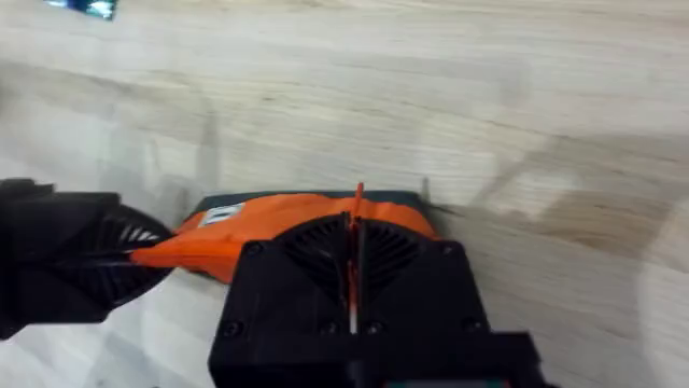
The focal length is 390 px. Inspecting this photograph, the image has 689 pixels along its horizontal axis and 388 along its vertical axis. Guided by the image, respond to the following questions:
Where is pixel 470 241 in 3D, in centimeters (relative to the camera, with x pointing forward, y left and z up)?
(27.3, -8.5, -3.7)

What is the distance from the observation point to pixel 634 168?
0.233 meters

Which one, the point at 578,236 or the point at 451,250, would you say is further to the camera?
the point at 578,236

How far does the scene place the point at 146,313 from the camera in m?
0.417

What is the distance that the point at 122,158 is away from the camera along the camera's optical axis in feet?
1.444

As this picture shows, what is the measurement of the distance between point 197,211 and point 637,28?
0.352 metres

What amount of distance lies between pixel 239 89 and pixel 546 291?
0.986 feet

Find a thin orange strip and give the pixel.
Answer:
(357, 199)

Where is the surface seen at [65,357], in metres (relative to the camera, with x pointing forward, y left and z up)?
(0.479, 0.347, -0.206)

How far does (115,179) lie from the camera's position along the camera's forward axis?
44.4 cm

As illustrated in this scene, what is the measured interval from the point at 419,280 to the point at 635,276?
0.177m

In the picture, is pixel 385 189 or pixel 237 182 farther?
pixel 237 182

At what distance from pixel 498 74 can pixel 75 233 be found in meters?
0.305

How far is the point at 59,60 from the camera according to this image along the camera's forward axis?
0.498 metres

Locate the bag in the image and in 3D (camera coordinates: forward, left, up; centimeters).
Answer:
[269, 220], at (23.9, 4.8, -1.9)

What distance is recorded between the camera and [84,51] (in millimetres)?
475

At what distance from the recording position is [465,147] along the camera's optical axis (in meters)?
0.276

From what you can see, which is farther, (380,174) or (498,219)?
(380,174)

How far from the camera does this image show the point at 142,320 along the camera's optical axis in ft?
1.375
